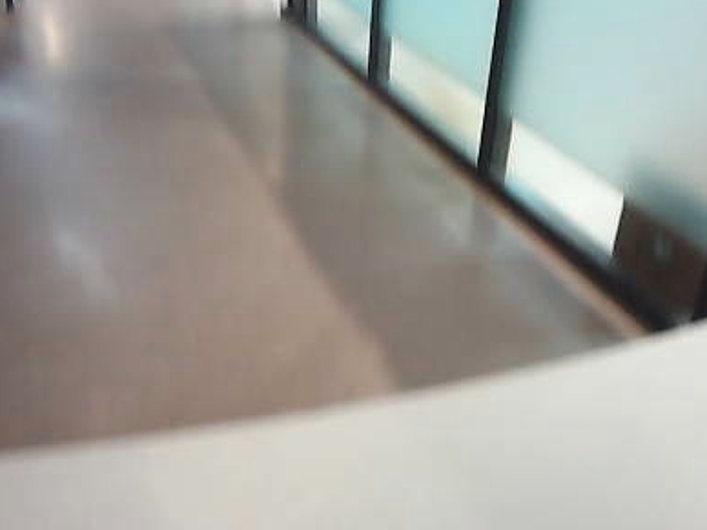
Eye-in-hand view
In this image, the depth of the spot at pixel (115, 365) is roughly 177 cm.
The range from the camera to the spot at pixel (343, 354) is 185 cm.
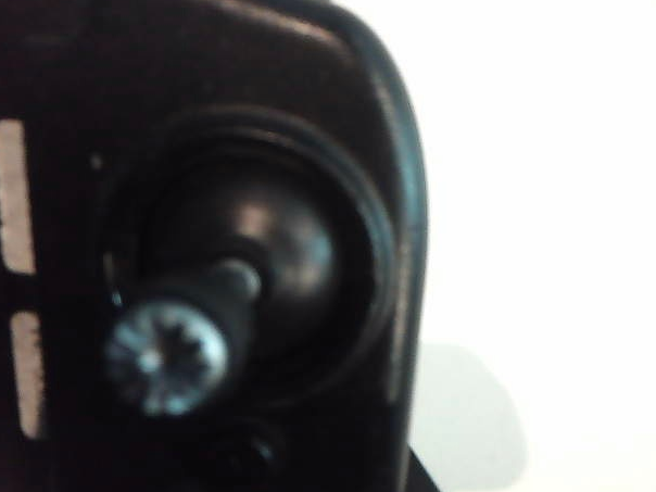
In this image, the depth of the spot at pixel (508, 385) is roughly 10 cm.
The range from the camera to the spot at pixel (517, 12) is 8 cm.
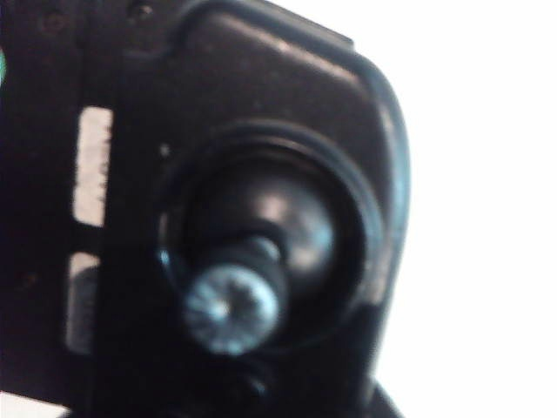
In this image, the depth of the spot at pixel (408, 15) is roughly 8 cm.
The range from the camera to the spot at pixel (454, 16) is 8 cm.
